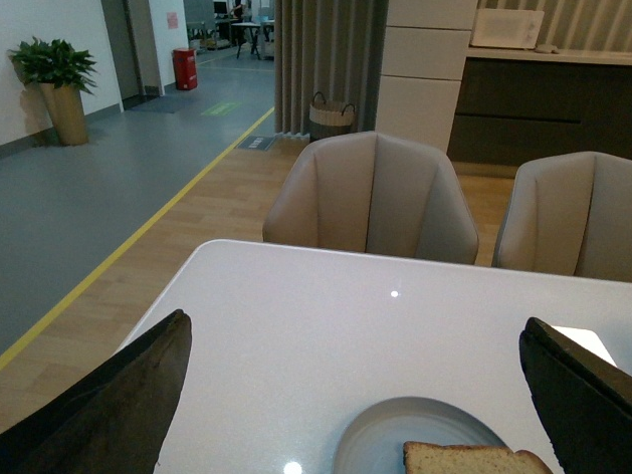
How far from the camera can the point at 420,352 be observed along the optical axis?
1.884ft

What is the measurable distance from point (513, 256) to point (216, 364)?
0.623 meters

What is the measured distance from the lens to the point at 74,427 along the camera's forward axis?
62 millimetres

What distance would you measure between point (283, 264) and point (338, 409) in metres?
0.347

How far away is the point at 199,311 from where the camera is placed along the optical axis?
0.652 meters

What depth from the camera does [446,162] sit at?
0.895m

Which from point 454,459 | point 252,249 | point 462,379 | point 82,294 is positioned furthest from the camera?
point 82,294

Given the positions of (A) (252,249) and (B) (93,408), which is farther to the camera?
(A) (252,249)

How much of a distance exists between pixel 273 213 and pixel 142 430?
33.08 inches

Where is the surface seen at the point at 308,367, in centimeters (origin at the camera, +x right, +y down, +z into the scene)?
(-1.0, 17.9, 54.8)

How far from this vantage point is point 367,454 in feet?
1.398

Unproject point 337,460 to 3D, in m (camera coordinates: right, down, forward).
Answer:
(0.022, 0.232, 0.410)

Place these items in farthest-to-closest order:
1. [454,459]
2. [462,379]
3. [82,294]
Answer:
[82,294] > [462,379] > [454,459]

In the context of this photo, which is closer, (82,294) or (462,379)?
(462,379)

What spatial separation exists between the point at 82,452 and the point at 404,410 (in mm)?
461

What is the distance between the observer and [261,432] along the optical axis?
1.504 ft

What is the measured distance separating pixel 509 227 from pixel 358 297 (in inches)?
15.28

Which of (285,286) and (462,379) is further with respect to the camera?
(285,286)

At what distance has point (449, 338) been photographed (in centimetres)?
60.2

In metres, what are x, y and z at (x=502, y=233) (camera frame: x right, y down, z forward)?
(0.398, -0.007, 0.850)

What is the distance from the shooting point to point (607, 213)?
2.865 ft

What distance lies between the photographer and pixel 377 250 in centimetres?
96.9

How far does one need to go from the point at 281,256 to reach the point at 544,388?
2.395 ft
